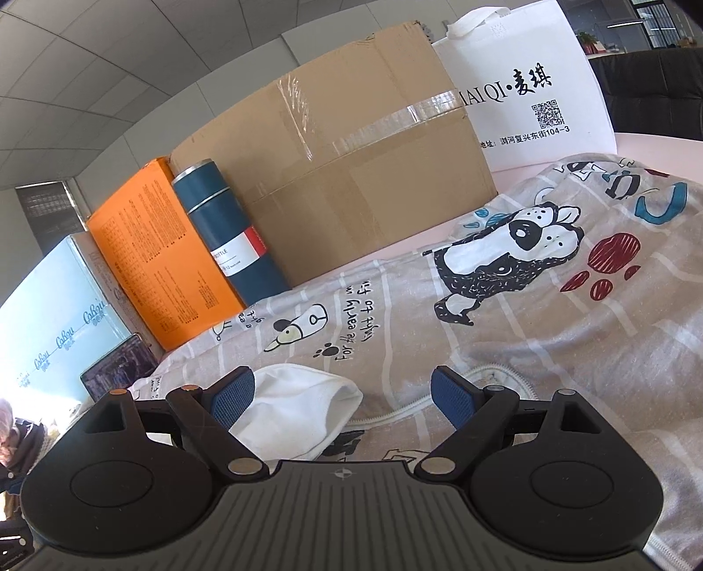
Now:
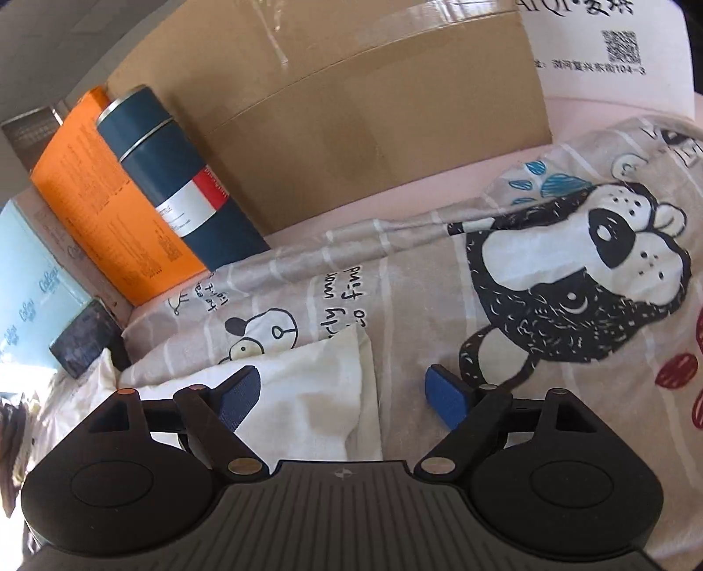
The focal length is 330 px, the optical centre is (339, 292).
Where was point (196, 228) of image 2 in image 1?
[243, 268]
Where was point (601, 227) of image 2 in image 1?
[518, 230]
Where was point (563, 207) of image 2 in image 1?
[495, 226]
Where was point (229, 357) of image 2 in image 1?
[275, 344]
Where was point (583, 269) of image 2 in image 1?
[507, 253]
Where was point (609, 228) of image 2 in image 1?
[524, 230]
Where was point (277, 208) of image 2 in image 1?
[299, 265]
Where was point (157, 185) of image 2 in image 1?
[215, 234]
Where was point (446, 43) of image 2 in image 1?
[416, 137]
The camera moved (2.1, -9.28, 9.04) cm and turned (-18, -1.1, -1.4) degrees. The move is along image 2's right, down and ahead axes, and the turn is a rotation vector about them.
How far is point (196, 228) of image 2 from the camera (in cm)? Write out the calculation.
Same point in image 1: (243, 268)
Lens distortion: too large to triangulate
Depth ≈ 27.2 cm
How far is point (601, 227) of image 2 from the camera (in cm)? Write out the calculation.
Same point in image 1: (518, 230)
Lens distortion: too large to triangulate
Depth ≈ 13.7 cm
